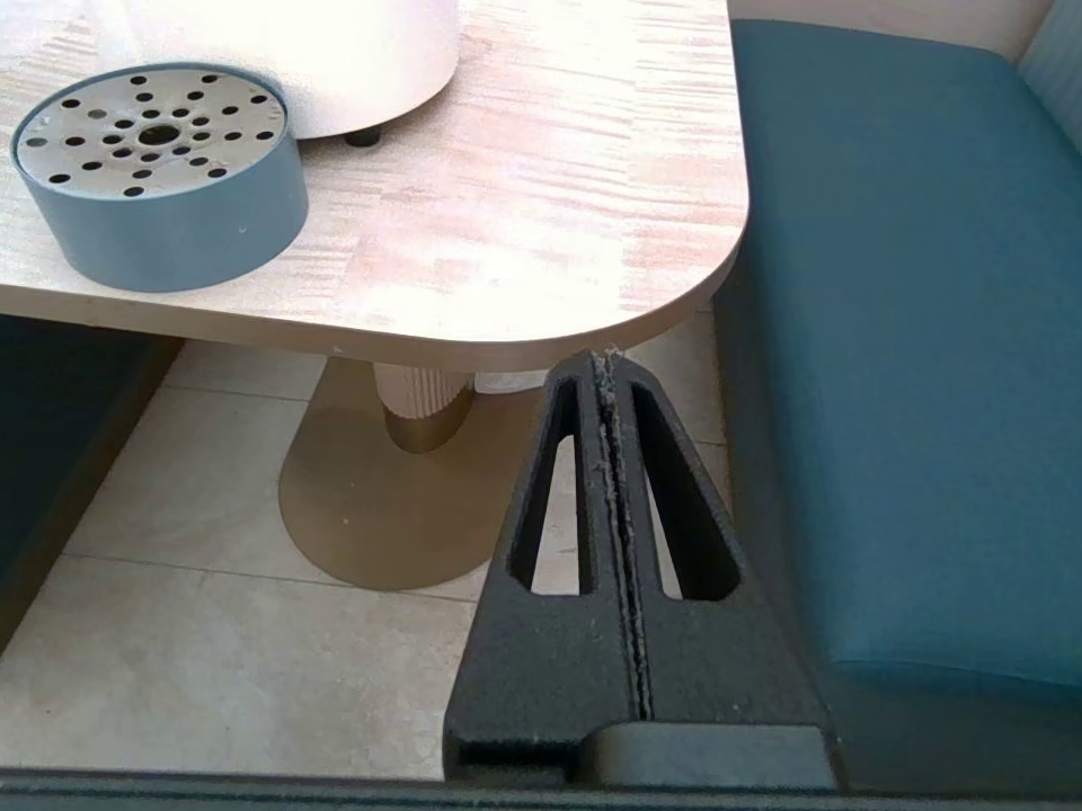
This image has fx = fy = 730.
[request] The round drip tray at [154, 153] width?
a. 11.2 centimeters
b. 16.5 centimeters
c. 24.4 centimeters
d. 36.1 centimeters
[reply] a. 11.2 centimeters
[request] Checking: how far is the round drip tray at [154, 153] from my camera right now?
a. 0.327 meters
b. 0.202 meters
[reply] a. 0.327 meters
